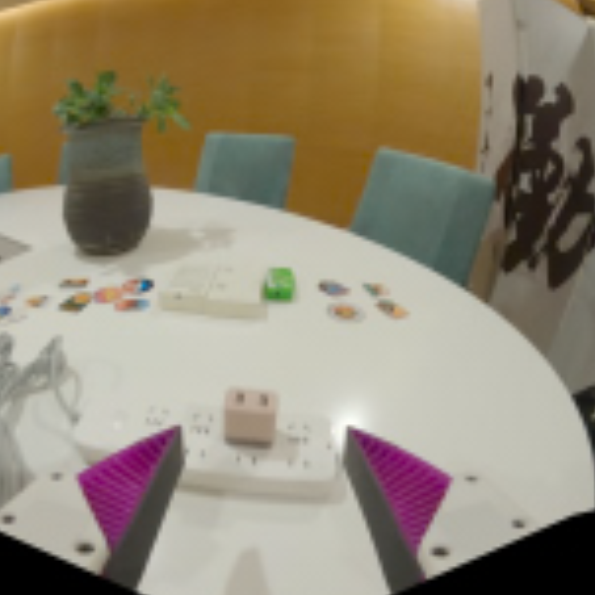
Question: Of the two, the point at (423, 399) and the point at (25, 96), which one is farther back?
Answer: point at (25, 96)

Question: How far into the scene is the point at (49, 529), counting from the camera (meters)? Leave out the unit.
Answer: 0.055

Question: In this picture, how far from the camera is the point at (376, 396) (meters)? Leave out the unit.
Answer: 0.371

